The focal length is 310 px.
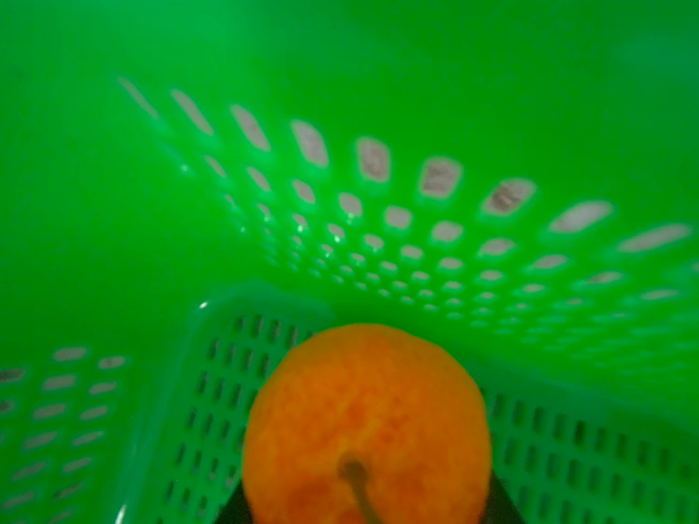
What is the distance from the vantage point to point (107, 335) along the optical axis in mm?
90

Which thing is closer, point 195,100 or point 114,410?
point 195,100

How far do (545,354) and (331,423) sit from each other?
0.065m

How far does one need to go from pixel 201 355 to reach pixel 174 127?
0.081m

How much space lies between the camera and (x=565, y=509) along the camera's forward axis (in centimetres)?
9.3

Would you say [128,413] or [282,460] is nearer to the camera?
[282,460]

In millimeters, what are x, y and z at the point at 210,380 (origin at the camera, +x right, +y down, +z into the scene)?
(-47, 38, 110)

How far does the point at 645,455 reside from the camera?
0.301 feet

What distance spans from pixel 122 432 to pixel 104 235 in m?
0.073

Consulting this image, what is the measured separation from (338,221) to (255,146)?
2.0 cm

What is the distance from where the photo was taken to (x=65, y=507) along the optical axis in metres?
0.096

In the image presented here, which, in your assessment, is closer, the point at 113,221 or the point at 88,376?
the point at 113,221

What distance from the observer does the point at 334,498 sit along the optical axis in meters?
0.060

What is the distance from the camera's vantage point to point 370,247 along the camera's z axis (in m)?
0.069

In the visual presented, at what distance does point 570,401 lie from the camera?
3.79 inches

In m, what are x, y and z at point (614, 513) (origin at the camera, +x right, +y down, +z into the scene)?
(0.082, 0.073, 0.091)

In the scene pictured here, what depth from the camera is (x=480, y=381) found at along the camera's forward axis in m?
0.100

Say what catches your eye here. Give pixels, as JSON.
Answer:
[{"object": "green mesh basket", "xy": [554, 440]}]
